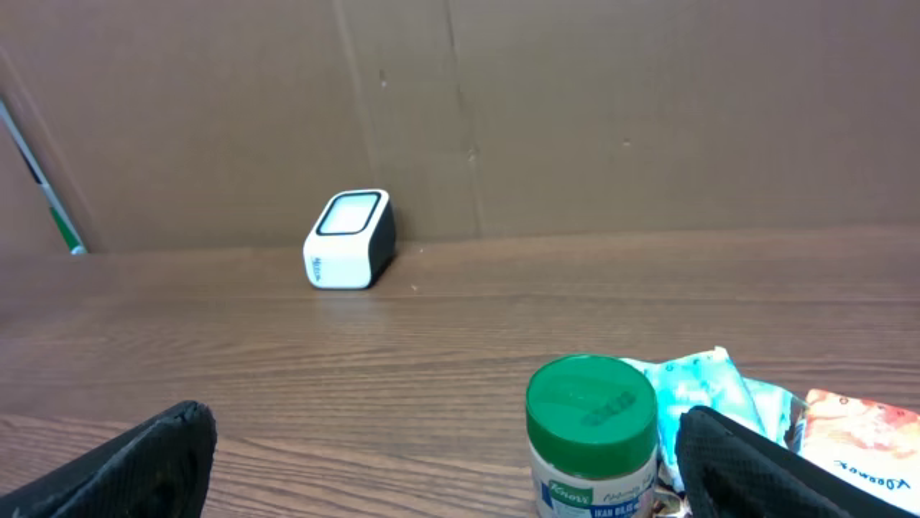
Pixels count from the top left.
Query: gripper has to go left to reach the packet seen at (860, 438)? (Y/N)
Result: N
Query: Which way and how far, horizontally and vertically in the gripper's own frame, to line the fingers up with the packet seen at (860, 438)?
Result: Aligning the claw with the packet seen at (860, 438) in the gripper's own frame takes 22.3 centimetres to the right and 12.6 centimetres down.
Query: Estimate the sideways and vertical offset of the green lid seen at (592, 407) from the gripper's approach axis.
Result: The gripper should go 6.8 centimetres to the right and 9.3 centimetres down.
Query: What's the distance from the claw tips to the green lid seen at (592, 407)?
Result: 15.8 centimetres, roughly.
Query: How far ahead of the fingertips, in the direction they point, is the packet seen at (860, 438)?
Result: 12.1 centimetres from the fingertips.
